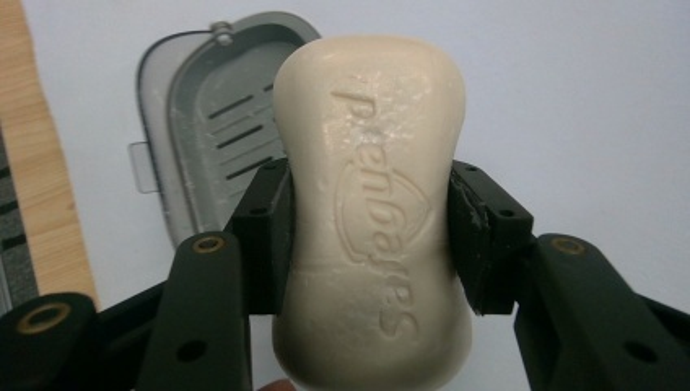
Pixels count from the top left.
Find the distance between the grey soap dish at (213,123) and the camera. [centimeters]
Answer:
around 16.8 cm
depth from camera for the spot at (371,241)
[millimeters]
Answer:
around 79 mm
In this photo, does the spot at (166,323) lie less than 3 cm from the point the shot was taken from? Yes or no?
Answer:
no
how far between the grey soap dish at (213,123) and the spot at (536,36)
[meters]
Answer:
around 0.193 m
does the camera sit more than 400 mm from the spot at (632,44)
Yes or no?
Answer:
no
